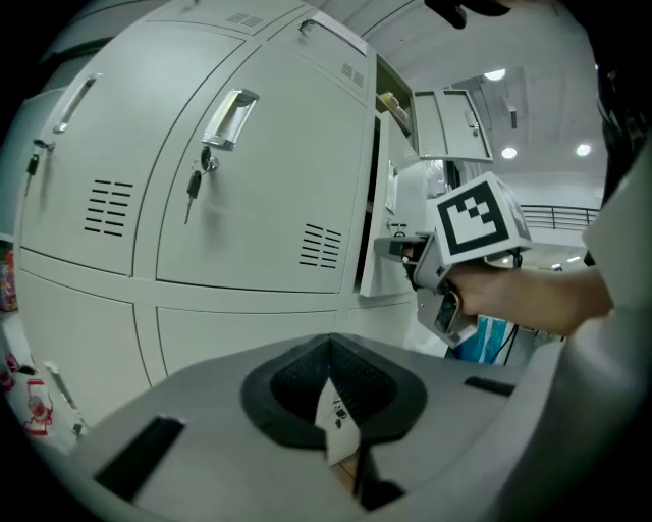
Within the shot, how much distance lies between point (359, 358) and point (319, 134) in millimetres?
298

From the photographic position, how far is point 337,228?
25.0cm

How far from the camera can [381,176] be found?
0.903 feet

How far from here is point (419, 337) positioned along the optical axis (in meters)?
0.44

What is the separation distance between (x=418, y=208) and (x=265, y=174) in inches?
16.44

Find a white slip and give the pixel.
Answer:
(334,417)

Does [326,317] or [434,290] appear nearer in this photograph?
[434,290]

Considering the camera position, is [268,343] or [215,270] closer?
[215,270]

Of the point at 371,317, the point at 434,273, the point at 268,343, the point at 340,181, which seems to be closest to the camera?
the point at 434,273

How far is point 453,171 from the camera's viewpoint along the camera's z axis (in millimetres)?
3582

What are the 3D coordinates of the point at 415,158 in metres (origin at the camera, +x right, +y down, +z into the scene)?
(0.277, -0.320, 0.390)

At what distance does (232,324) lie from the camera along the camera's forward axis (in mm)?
170

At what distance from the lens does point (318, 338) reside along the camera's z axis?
9.9cm

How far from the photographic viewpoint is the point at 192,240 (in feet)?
0.45

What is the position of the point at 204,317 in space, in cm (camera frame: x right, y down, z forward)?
(-14.7, 6.9, 15.0)

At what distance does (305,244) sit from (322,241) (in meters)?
0.03

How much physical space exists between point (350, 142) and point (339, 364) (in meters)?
0.34

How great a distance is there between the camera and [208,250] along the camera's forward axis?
14.9 centimetres
